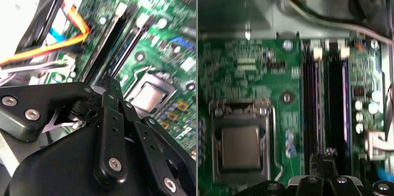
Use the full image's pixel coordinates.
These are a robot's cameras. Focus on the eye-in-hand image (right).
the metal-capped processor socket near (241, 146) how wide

~2.9 cm

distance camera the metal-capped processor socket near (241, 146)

~19.0 cm

